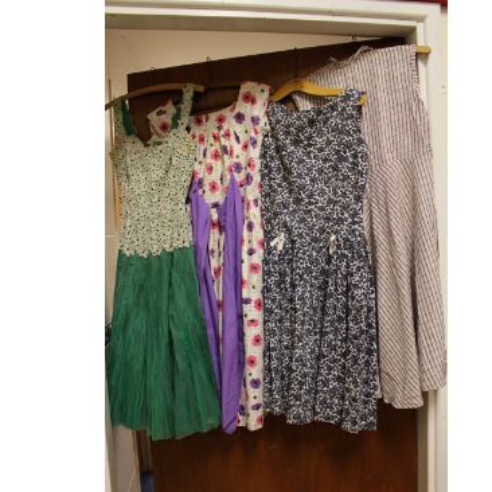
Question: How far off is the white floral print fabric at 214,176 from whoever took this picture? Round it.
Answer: 121 cm

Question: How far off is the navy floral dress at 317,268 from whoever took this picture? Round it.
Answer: 113 cm

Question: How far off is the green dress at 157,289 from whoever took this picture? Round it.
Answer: 117 cm

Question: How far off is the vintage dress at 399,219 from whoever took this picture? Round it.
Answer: 111 cm

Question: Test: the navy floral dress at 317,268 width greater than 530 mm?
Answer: no

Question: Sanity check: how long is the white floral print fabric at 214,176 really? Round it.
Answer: 102 cm

